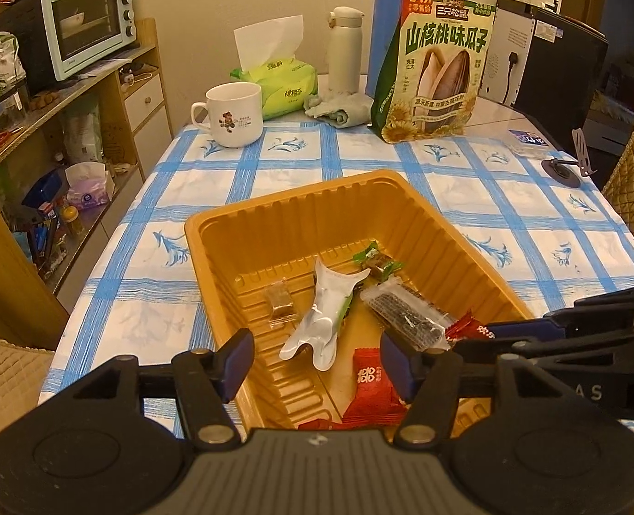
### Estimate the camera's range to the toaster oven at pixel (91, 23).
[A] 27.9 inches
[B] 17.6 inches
[A]

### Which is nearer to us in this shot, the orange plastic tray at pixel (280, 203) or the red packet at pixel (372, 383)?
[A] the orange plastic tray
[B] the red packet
[B]

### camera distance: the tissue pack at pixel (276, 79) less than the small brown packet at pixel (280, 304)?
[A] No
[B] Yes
[A]

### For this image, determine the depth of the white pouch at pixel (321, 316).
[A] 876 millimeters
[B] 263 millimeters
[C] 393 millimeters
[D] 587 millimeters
[B]

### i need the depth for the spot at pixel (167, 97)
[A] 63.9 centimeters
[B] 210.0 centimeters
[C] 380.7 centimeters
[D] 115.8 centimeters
[D]

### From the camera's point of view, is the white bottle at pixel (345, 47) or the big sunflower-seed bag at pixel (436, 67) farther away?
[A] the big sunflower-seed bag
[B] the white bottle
[B]

